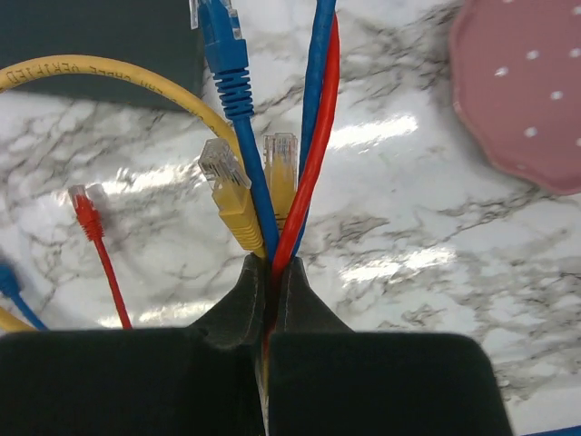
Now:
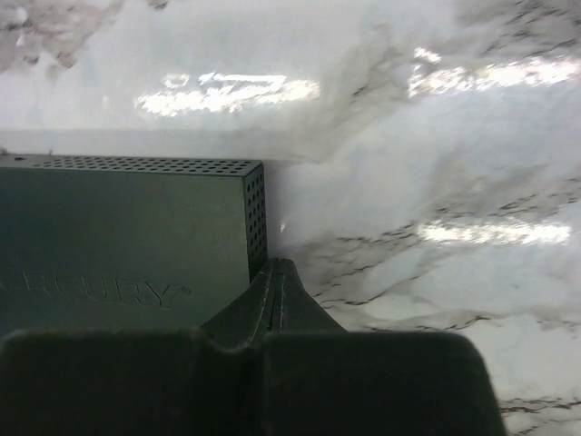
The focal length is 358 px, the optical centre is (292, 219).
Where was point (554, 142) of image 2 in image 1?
out of view
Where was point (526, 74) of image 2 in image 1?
out of view
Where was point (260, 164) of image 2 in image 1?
out of view
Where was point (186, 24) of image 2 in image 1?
out of view
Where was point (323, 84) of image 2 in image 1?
out of view
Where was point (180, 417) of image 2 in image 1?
on the gripper
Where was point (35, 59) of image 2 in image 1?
out of view
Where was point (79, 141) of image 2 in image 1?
out of view
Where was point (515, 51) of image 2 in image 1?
out of view
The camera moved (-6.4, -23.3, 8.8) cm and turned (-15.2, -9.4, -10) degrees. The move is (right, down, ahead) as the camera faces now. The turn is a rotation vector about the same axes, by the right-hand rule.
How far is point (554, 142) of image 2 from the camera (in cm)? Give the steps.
Same point in image 1: out of view, so can't triangulate
Depth by eye ≈ 11.6 cm
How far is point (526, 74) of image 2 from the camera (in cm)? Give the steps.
Same point in image 1: out of view, so can't triangulate
Depth by eye ≈ 11.1 cm
